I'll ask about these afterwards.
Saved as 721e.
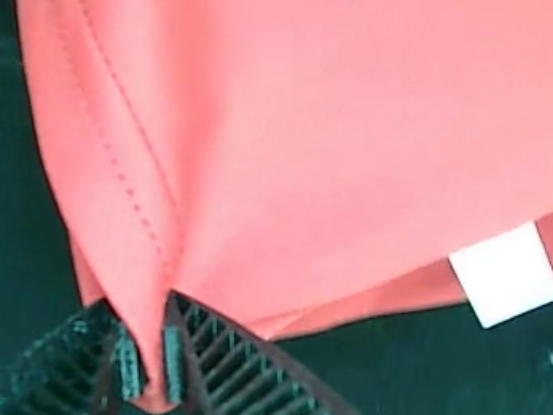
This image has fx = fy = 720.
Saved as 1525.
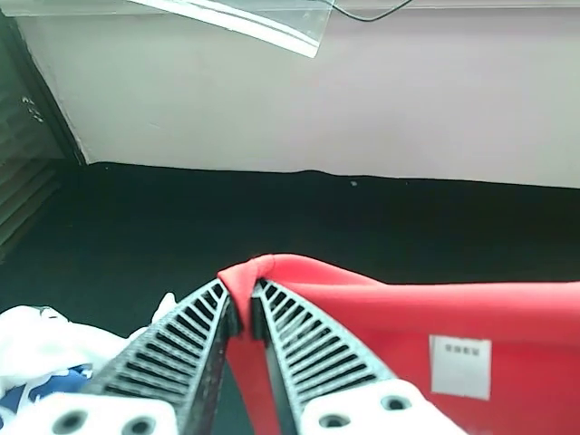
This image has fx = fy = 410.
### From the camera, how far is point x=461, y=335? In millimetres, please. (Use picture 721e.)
Roughly 226 millimeters.

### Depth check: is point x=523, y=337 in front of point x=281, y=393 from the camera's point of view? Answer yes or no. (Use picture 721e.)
No

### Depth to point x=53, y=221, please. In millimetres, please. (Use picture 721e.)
It's roughly 200 millimeters from the lens.

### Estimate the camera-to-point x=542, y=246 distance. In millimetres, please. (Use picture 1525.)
It's roughly 511 millimeters from the lens.

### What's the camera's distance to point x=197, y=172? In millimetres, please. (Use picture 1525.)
It's 705 millimeters away.

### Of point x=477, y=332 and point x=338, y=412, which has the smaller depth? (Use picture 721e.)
Going with point x=338, y=412.

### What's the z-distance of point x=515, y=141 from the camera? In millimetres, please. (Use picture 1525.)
The camera is 563 millimeters from point x=515, y=141.

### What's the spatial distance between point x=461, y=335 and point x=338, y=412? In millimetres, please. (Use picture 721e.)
It comes to 138 millimeters.

